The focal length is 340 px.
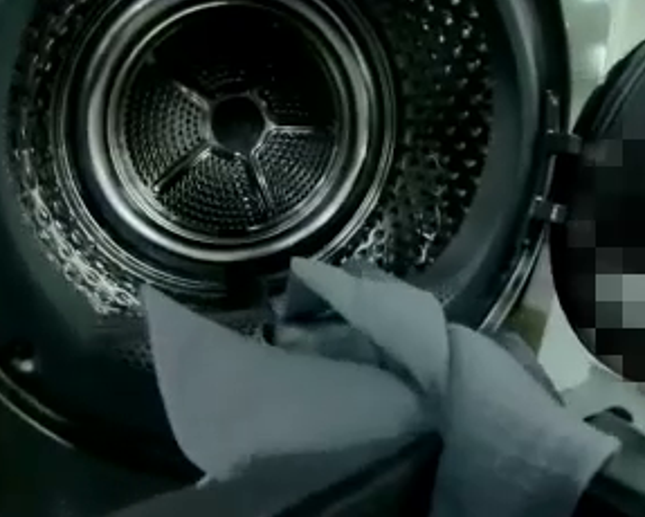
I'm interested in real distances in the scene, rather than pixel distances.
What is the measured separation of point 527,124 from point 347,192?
45.4 centimetres

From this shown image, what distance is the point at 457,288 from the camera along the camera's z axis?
0.308 m

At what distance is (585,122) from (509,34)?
107 millimetres

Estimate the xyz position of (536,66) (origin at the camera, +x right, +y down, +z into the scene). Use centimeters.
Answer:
(16.9, -17.5, 23.3)

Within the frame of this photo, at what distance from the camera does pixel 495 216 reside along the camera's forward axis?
0.968 ft

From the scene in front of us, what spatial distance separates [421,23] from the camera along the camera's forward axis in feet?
1.557

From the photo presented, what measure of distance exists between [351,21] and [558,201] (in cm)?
52.6

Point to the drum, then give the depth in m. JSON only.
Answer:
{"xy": [223, 115], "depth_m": 0.604}

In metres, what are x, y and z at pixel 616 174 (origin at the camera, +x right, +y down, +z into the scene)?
(0.239, -0.078, 0.208)

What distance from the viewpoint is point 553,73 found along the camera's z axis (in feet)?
0.779

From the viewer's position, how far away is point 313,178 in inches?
27.28

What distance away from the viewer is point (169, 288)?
62.0cm

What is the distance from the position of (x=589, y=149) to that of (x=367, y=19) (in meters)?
0.513

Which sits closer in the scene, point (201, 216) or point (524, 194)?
point (524, 194)

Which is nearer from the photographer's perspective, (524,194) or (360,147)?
(524,194)

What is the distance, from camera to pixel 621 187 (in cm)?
20.5

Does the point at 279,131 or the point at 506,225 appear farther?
the point at 279,131

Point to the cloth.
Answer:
[425, 398]

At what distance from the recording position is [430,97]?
542 mm
